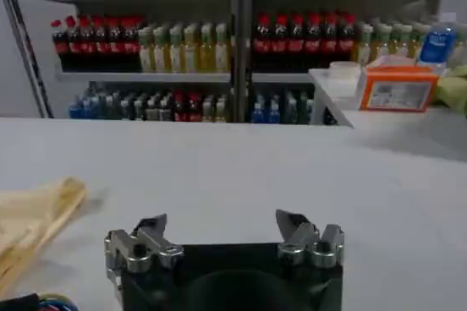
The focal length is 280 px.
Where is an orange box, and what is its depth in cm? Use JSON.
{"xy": [395, 88], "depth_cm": 64.8}
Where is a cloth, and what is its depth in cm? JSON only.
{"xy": [459, 90], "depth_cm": 66.4}
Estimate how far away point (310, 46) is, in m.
1.21
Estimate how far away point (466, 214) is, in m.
0.36
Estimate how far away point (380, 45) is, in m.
1.18
